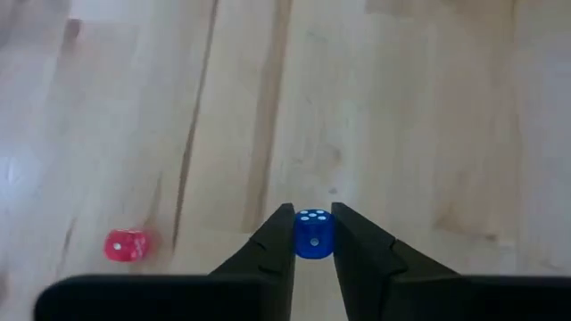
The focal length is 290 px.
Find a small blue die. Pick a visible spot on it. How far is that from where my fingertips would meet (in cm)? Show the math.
Where the fingertips would meet: at (314, 213), depth ≈ 11.0 cm
Small blue die: at (312, 234), depth ≈ 9.9 cm
Ahead = object depth - fingertip depth = 9.9 - 11.0 = -1.1 cm
Right of the fingertips ≈ -0.2 cm
Down from the fingertips ≈ 0.5 cm
Straight-line distance = √(ahead² + right² + down²) = √((-1.1)² + (-0.2)² + 0.5²) = 1.2 cm
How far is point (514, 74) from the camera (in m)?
0.16
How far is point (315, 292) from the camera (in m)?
0.14
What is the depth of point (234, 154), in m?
0.15
